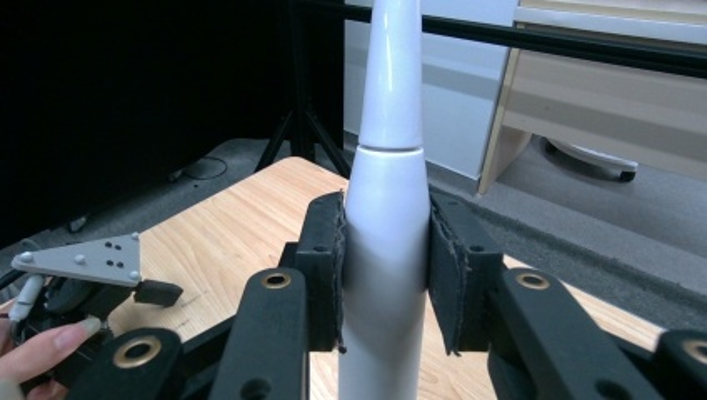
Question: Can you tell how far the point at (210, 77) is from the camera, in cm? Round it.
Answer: 149

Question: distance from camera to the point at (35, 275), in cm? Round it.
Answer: 26

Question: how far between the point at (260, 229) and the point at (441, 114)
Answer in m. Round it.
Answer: 1.13

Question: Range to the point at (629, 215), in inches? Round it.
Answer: 55

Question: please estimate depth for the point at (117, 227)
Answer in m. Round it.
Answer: 1.38

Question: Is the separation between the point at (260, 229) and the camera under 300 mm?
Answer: No

